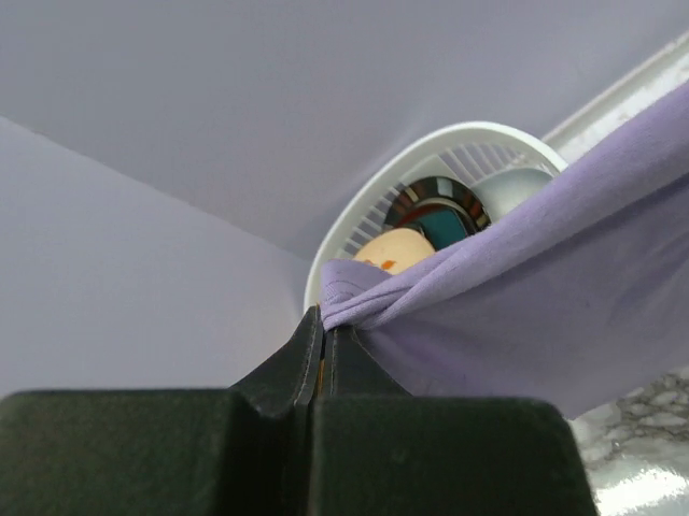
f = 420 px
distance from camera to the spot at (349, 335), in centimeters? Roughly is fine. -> 11 cm
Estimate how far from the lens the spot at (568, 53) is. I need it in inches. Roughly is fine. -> 23 in
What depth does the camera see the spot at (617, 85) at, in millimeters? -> 614 mm
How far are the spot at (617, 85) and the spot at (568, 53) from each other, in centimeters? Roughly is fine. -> 10 cm
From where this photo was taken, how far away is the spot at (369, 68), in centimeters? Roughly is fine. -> 53 cm
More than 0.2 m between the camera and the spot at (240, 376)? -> yes
